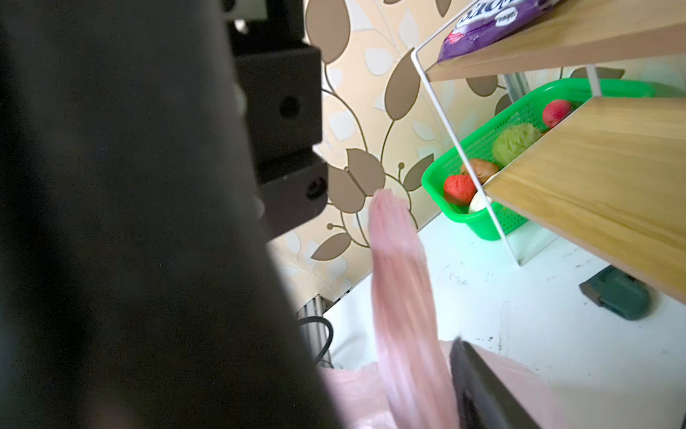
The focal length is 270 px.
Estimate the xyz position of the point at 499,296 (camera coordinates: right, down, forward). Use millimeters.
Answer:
(252, 122, 424)

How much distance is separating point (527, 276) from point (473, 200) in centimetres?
18.7

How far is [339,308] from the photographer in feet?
2.204

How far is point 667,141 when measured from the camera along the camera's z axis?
0.239 meters

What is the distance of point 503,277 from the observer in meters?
0.442

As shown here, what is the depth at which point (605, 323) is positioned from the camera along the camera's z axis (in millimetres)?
311

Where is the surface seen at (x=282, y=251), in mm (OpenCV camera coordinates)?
(-146, 84, 706)

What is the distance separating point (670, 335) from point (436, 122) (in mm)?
541

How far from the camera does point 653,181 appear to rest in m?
0.223

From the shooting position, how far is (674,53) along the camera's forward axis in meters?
0.094

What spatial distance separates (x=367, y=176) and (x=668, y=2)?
58.7 cm

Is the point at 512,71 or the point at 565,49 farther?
the point at 512,71

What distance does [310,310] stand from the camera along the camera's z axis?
737 millimetres

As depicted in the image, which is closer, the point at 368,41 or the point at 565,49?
the point at 565,49

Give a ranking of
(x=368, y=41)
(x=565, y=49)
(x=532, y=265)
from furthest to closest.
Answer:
(x=368, y=41) > (x=532, y=265) > (x=565, y=49)

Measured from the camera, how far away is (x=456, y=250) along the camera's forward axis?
55.3 centimetres

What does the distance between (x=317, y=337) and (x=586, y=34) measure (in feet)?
2.098
